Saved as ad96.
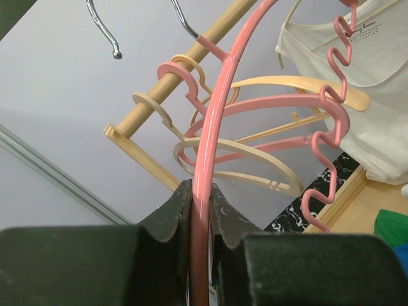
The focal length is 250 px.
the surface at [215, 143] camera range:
0.126 m.
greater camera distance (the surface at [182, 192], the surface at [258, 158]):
The surface at [258, 158].
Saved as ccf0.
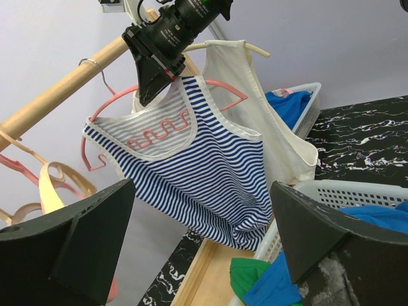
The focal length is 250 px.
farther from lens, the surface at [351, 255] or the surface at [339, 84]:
The surface at [339, 84].
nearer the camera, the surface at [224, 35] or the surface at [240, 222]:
The surface at [240, 222].
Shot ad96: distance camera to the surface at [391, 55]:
0.465 m.
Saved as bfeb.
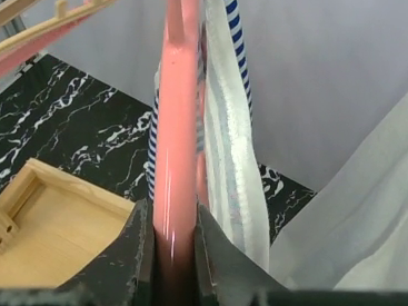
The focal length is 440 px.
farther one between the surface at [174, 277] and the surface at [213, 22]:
The surface at [213, 22].
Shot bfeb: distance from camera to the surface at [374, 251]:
0.282 m.
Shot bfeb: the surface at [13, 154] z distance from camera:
0.718 m.
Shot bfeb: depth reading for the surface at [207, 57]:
0.186 m.
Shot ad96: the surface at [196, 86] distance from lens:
0.400 m.
